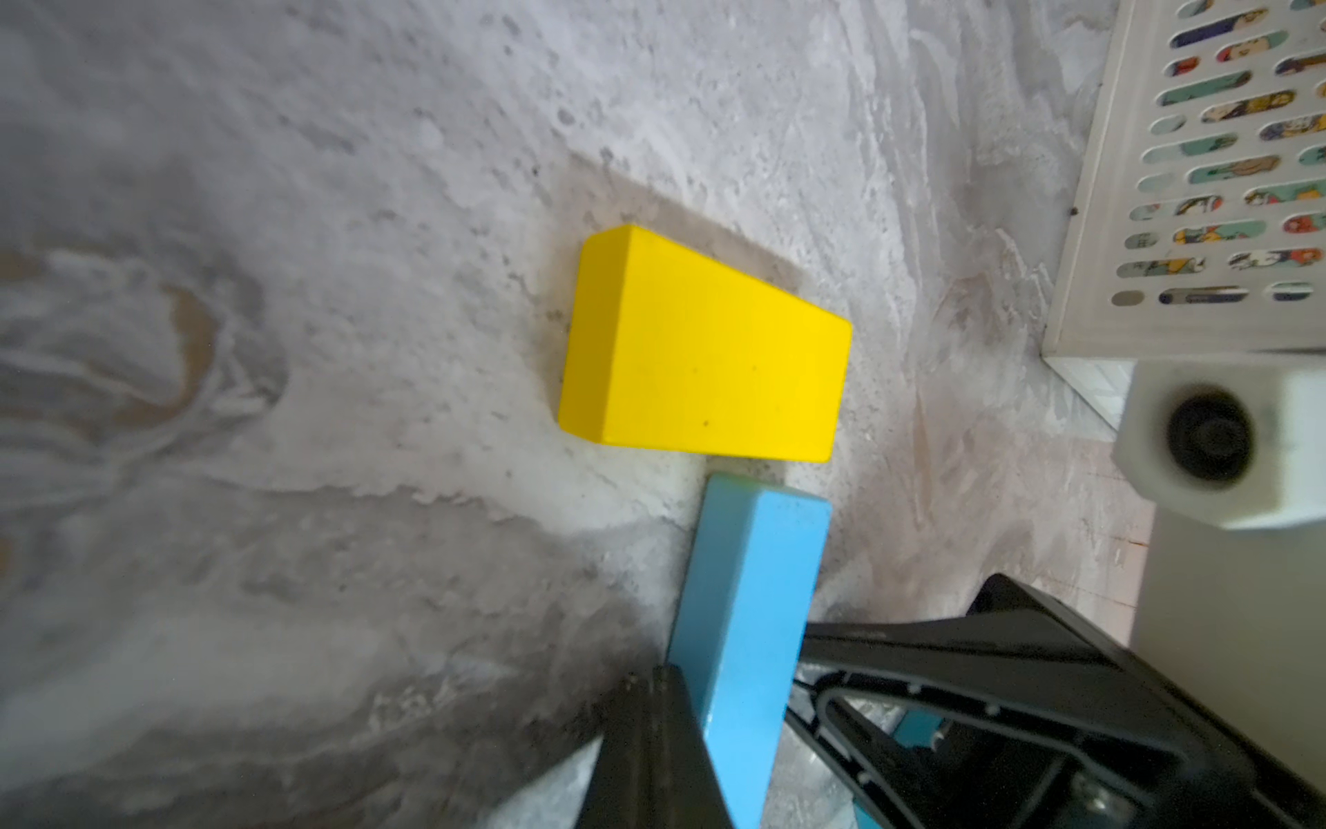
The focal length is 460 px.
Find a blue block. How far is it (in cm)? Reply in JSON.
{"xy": [762, 533], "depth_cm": 8.9}
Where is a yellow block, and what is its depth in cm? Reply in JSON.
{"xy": [706, 364], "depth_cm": 7.7}
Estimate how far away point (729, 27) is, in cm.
8.7
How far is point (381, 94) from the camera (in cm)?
5.8
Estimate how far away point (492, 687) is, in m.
0.08
